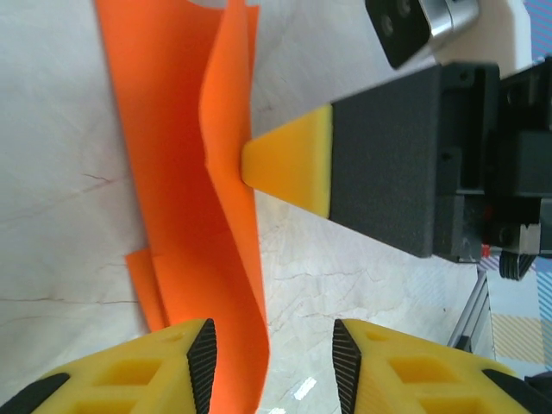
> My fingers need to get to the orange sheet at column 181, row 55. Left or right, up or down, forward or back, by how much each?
3.6 centimeters to the left / 6.8 centimeters up / 8.0 centimeters forward
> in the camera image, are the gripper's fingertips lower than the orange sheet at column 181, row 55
yes
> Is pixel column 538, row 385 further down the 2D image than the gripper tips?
yes
